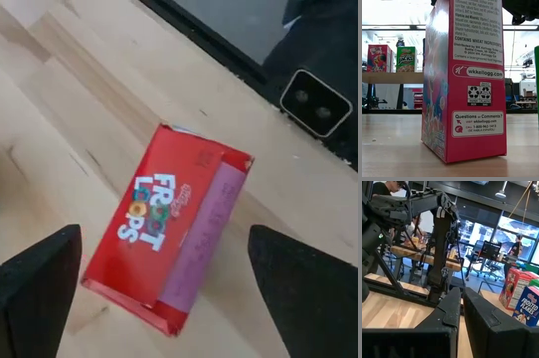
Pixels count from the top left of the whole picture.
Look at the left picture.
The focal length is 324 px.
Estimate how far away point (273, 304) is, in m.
0.09
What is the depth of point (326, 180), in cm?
23.2
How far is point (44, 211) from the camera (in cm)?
25.7
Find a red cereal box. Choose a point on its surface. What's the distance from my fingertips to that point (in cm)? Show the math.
Where the fingertips would meet: pixel (166, 238), depth ~ 11.0 cm
Red cereal box: pixel (174, 233), depth ~ 11.2 cm
Forward = object depth - fingertip depth = 11.2 - 11.0 = 0.2 cm
Right of the fingertips ~ 0.3 cm
Down from the fingertips ~ -0.1 cm
Total distance = sqrt(forward**2 + right**2 + down**2) = sqrt(0.2**2 + 0.3**2 + (-0.1)**2) = 0.4 cm
